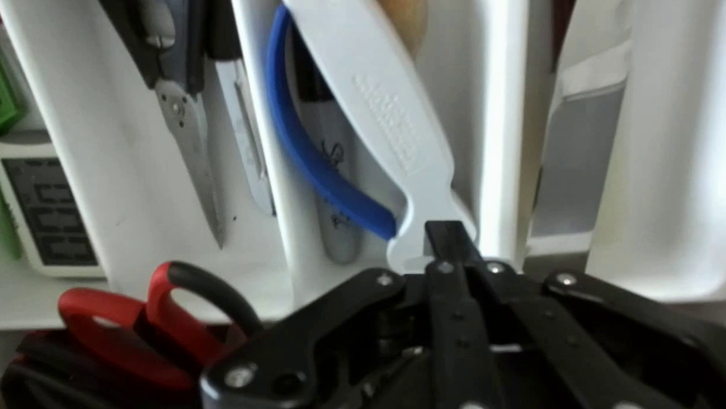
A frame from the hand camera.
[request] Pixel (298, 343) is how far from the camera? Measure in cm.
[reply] It's 9.4 cm away.
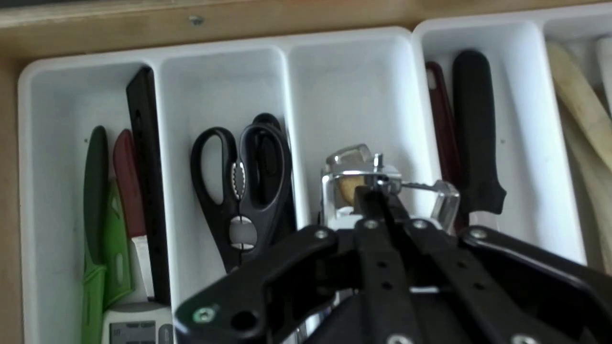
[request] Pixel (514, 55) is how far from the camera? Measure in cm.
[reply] It's 28.2 cm away.
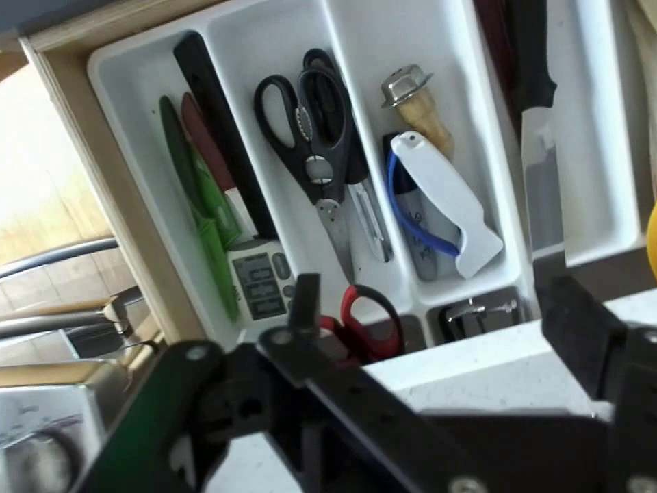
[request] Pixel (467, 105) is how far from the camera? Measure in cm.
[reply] It's 40.3 cm away.
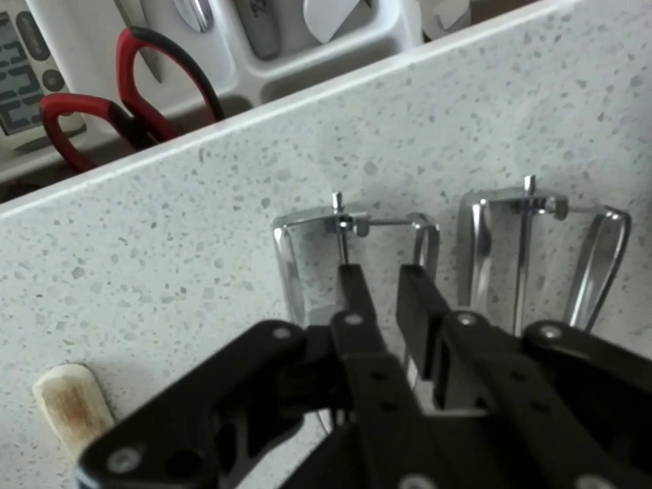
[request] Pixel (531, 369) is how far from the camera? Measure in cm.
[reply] It's 10.3 cm away.
